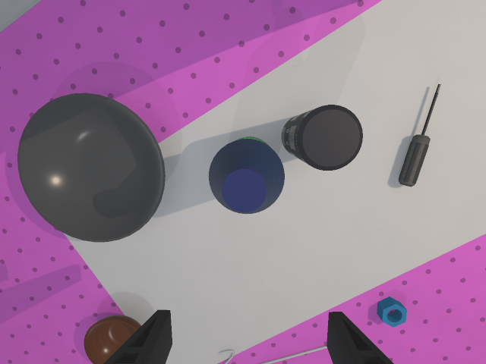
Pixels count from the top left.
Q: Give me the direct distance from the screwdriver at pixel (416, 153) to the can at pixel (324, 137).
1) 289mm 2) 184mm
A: 2) 184mm
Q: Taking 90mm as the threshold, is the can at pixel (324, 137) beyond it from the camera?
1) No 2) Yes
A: 2) Yes
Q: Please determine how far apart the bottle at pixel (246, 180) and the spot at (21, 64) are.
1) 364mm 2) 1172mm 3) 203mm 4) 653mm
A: 1) 364mm
